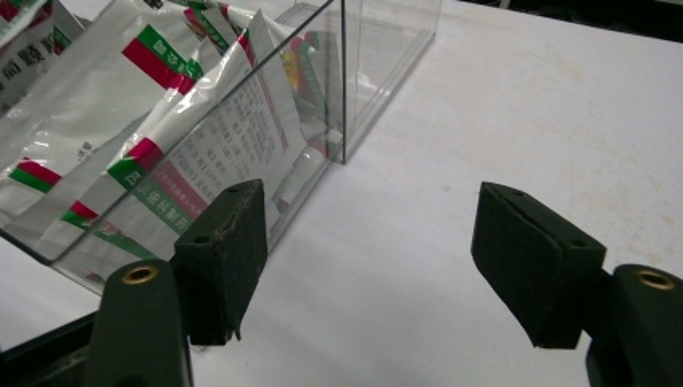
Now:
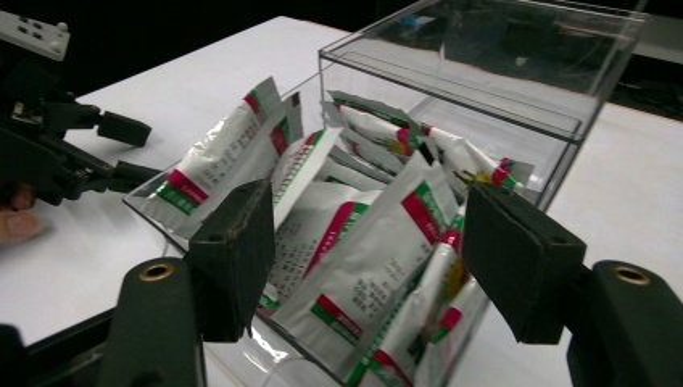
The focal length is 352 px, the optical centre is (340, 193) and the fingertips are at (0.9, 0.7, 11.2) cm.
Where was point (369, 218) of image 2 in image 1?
[74, 68]
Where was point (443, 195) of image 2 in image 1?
[194, 49]
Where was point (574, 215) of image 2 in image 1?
[419, 102]
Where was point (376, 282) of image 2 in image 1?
[112, 146]
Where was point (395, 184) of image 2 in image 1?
[103, 27]
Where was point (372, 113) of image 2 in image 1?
out of view
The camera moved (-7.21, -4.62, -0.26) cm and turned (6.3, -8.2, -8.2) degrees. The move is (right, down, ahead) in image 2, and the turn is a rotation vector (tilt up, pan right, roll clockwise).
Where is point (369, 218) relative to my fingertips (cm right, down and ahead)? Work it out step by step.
In image 1: (74, 68)
Lens distortion: small
With the camera's turn undone = (74, 68) rotated by (-6.3, 8.2, 8.2) degrees = (168, 90)
Shift in x = 168 - 369 = -201 px
Pixels from centre = 168 - 340 = -172 px
Depth = (focal length * move right - pixels from centre * move ahead) / shift = (352 * (-7.21) - (-172) * (-0.26)) / (-201) = (-2537.92 - 44.72) / (-201) = -2582.64 / (-201) = 12.8 cm
Right of the camera = (x - centre x) * depth / focal length = (369 - 340) * 12.8 / 352 = 1.1 cm
Down from the camera = (y - centre y) * depth / focal length = (218 - 193) * 12.8 / 352 = 0.9 cm
Offset = (right, down, depth) - fingertips = (1.1, 0.9, 12.8) - (0.9, 0.7, 11.2) = (0.2, 0.2, 1.6) cm
Between the fingers? maybe
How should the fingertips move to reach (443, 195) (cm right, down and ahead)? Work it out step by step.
In image 1: (194, 49)
Lens distortion: small
With the camera's turn undone = (194, 49) rotated by (-6.3, 8.2, 8.2) degrees = (272, 83)
Shift in x = 272 - 443 = -171 px
Pixels from centre = 272 - 340 = -68 px
Depth = (focal length * move right - pixels from centre * move ahead) / shift = (352 * (-7.21) - (-68) * (-0.26)) / (-171) = (-2537.92 - 17.68) / (-171) = -2555.6 / (-171) = 14.9 cm
Right of the camera = (x - centre x) * depth / focal length = (443 - 340) * 14.9 / 352 = 4.4 cm
Down from the camera = (y - centre y) * depth / focal length = (195 - 193) * 14.9 / 352 = 0.1 cm
Offset = (right, down, depth) - fingertips = (4.4, 0.1, 14.9) - (0.9, 0.7, 11.2) = (3.5, -0.6, 3.7) cm
Between the fingers? no
